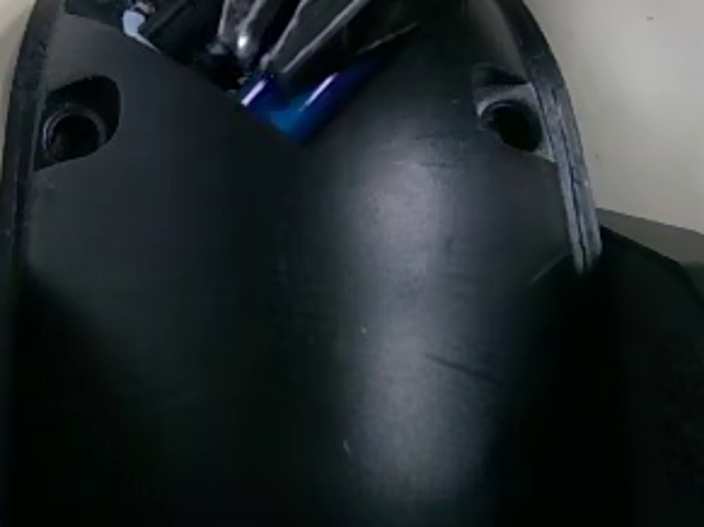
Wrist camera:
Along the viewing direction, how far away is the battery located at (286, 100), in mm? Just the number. 87
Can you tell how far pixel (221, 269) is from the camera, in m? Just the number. 0.083
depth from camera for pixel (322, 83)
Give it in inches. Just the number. 3.4
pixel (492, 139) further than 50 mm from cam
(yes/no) yes
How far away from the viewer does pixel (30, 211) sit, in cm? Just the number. 8.4
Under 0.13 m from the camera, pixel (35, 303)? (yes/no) yes
